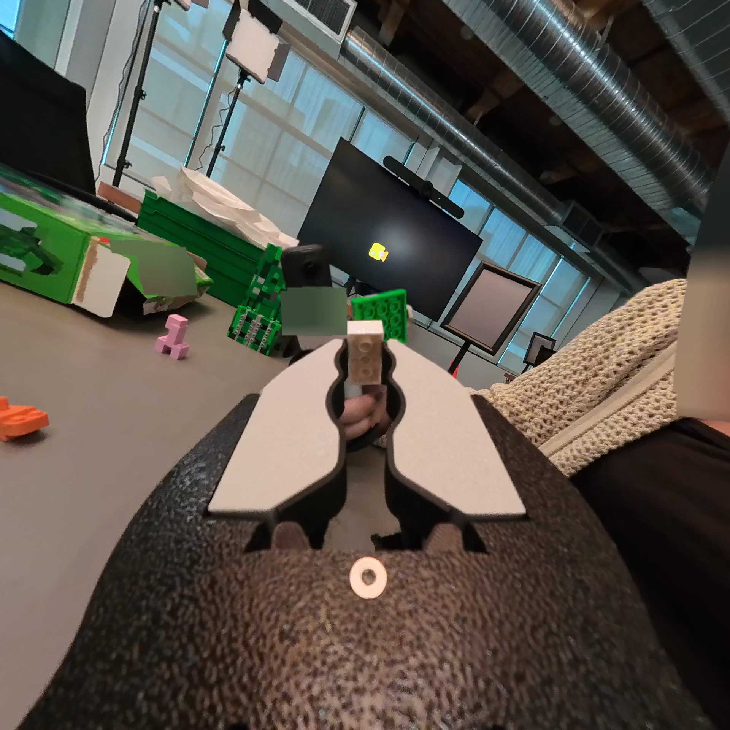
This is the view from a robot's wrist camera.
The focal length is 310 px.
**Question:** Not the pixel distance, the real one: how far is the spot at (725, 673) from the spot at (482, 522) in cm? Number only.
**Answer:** 30.4

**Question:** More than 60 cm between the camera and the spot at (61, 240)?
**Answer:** No

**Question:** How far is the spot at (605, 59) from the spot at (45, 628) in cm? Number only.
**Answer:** 328.6

